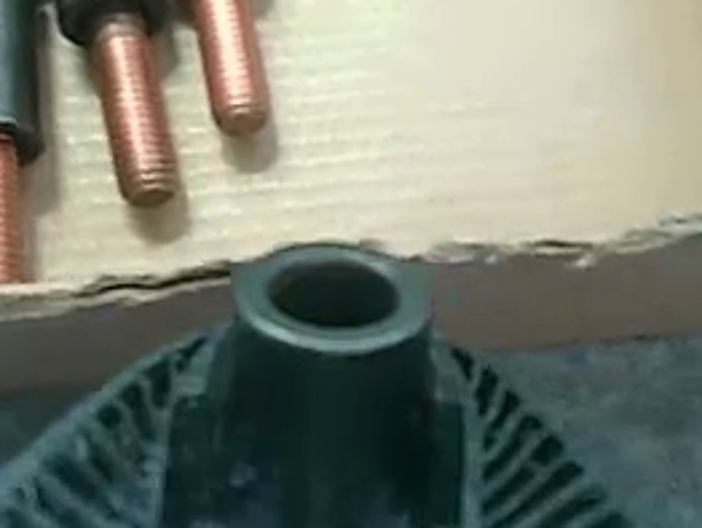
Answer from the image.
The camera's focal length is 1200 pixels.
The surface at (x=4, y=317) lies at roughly 14.2 cm from the camera.
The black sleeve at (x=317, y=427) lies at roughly 11.3 cm from the camera.
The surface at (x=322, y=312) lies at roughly 12.3 cm from the camera.
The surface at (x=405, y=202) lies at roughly 19.6 cm from the camera.
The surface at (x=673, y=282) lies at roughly 16.1 cm from the camera.
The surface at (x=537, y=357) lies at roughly 18.7 cm from the camera.
